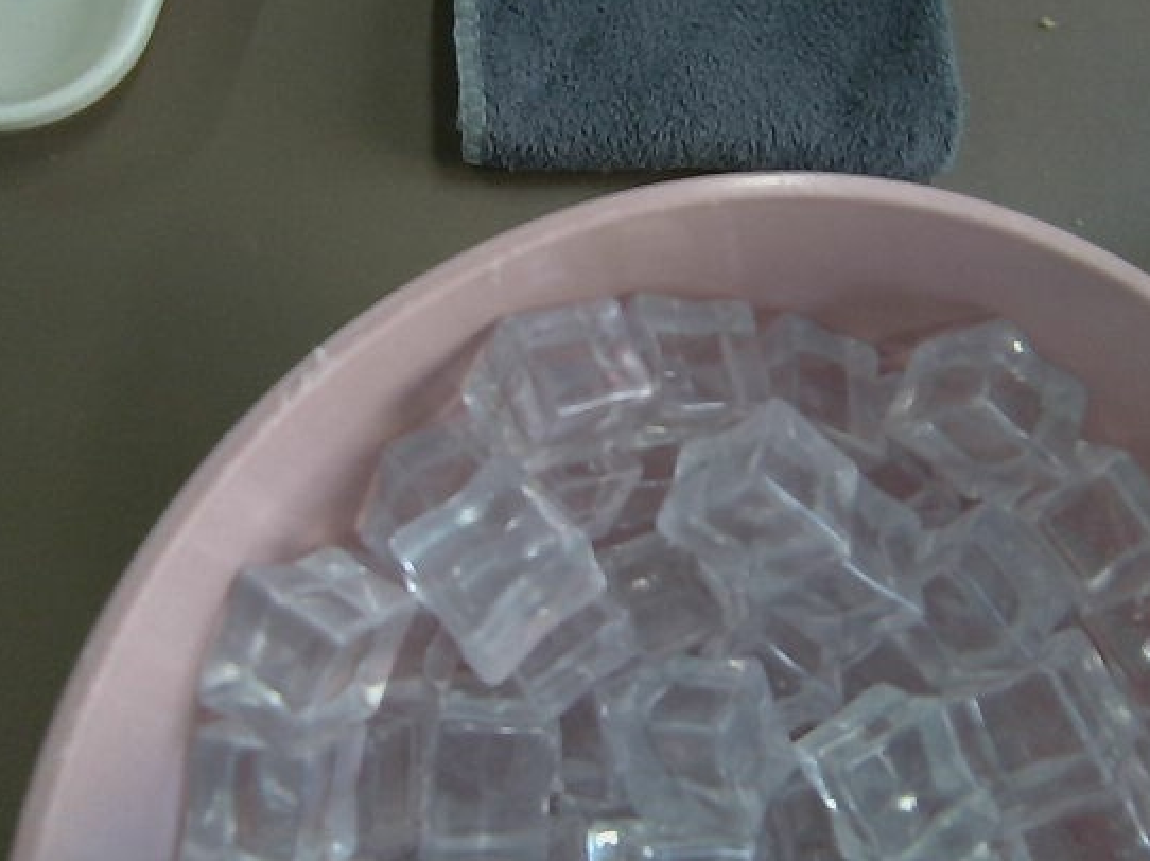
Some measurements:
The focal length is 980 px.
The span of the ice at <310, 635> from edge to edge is 0.03 m.
